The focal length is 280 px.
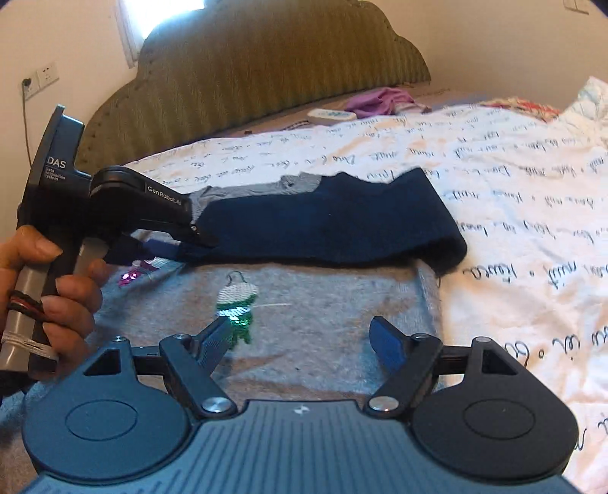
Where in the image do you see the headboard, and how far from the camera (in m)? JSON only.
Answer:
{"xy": [266, 68], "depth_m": 1.000}

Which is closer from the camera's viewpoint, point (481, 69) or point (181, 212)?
point (181, 212)

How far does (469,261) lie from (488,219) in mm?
72

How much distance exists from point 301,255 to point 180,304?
110 millimetres

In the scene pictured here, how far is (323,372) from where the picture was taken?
150mm

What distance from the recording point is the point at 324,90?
120.3 centimetres

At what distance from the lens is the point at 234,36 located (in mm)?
859

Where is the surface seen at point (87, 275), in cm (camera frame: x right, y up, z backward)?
(-16.6, -1.6, -17.3)

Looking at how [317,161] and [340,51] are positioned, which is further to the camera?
[340,51]

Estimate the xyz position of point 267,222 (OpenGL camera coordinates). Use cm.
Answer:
(-3.4, 3.2, -27.6)

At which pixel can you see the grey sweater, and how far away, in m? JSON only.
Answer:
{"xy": [323, 304], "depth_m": 0.192}

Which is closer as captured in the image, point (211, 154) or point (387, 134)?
point (387, 134)

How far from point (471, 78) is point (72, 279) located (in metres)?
2.075

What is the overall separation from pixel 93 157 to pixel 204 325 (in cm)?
96.9

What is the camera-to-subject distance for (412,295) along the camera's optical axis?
176mm

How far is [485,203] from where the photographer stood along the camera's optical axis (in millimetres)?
246

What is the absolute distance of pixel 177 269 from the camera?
0.853ft

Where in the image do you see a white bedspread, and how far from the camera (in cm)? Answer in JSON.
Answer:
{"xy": [513, 198], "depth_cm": 24.1}

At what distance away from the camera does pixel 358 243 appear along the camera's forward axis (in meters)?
0.221

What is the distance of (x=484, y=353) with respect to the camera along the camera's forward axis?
0.251ft
